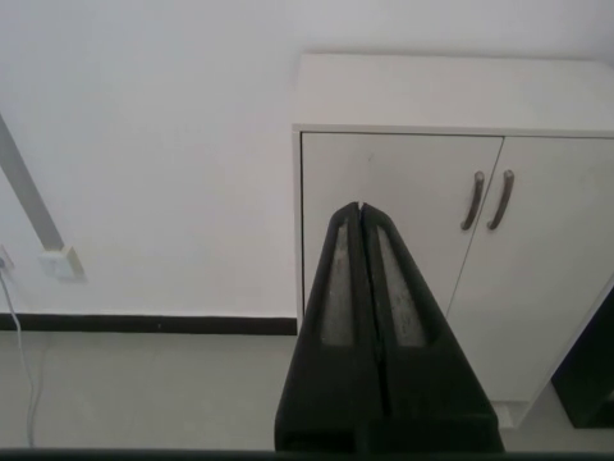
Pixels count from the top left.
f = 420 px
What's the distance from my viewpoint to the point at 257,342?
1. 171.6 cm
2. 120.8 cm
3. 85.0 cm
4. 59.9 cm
2
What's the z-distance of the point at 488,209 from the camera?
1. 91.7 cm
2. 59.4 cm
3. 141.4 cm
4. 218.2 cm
2
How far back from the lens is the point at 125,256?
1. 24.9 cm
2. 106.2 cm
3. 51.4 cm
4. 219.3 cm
2
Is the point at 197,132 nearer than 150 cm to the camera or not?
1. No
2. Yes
2
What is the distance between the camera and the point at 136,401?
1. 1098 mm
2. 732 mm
1
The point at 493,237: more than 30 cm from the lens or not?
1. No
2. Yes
2
